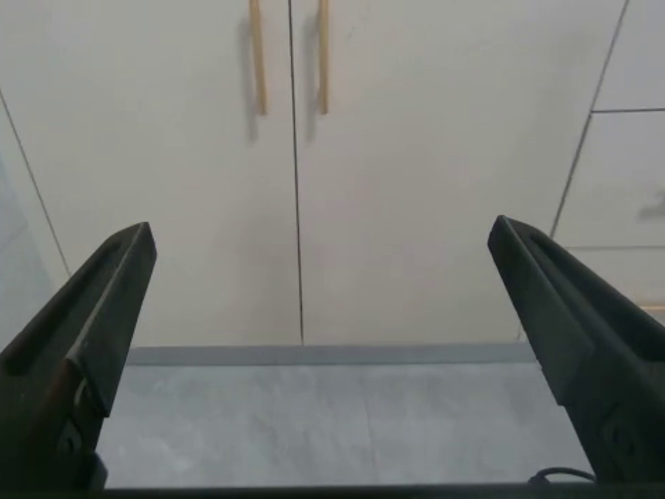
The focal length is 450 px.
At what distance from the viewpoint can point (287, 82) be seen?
0.569 metres

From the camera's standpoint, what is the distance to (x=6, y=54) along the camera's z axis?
0.527 metres

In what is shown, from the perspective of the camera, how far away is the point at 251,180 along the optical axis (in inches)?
25.17

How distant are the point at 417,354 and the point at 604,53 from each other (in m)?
0.579

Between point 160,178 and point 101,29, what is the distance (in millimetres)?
197

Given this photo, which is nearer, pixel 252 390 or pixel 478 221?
pixel 478 221

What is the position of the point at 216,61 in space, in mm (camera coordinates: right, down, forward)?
(-142, -231, 549)

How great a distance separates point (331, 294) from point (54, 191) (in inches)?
17.90

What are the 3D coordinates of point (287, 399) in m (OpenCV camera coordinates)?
(-0.086, 0.285, 0.854)

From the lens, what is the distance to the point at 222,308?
0.767 meters

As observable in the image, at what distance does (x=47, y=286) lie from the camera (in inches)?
27.46

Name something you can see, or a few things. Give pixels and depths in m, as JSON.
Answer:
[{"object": "double doors", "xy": [293, 165], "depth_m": 0.631}, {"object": "grey floor", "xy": [320, 415], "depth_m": 0.836}]

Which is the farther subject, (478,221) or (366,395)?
(366,395)

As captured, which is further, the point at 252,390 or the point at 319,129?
the point at 252,390

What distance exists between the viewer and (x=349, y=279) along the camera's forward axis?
747mm

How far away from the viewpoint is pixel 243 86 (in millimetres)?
567

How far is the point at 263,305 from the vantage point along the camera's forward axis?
0.768m

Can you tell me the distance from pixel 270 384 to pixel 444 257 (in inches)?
16.23
